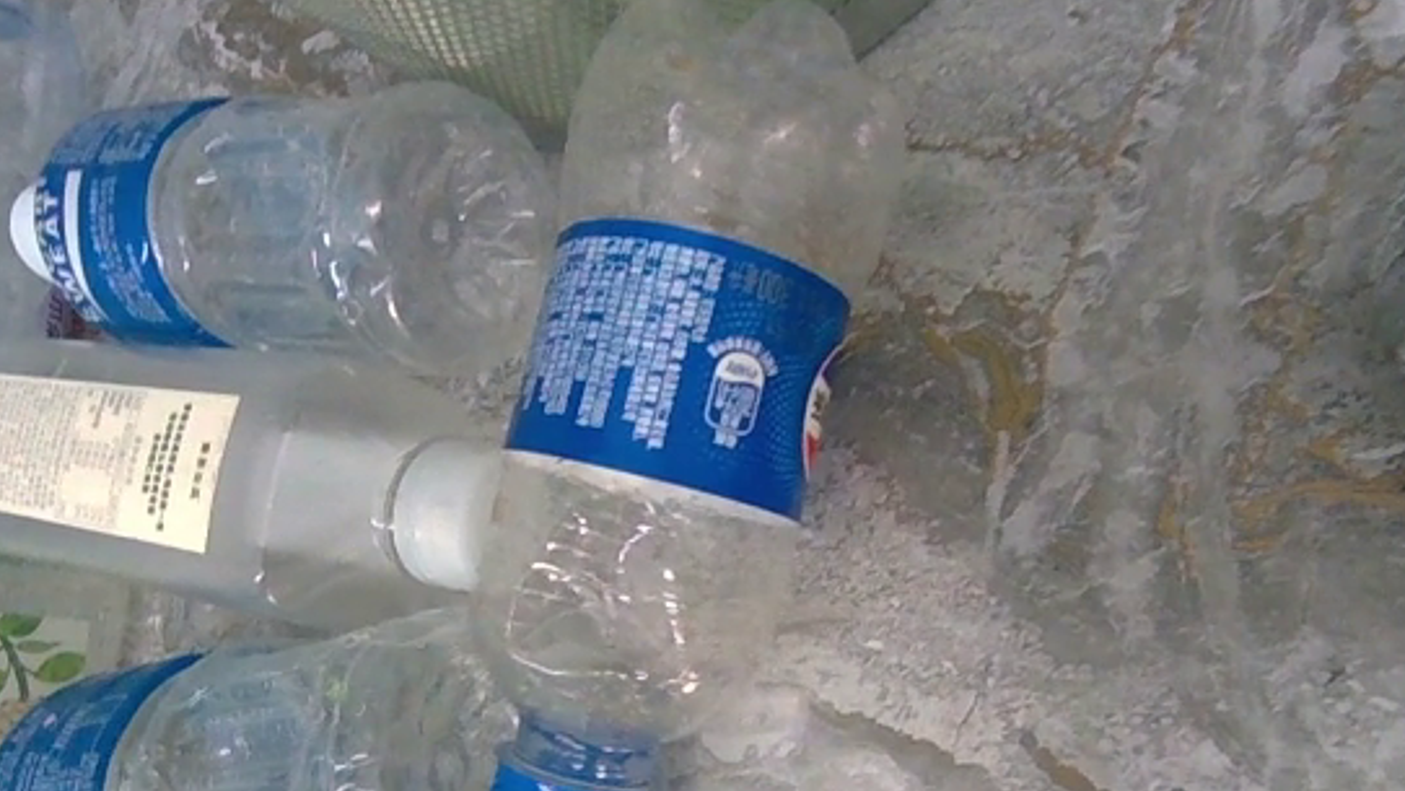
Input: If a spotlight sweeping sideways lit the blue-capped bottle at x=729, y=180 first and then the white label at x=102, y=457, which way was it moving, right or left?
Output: left
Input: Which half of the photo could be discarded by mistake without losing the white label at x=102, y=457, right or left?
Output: right
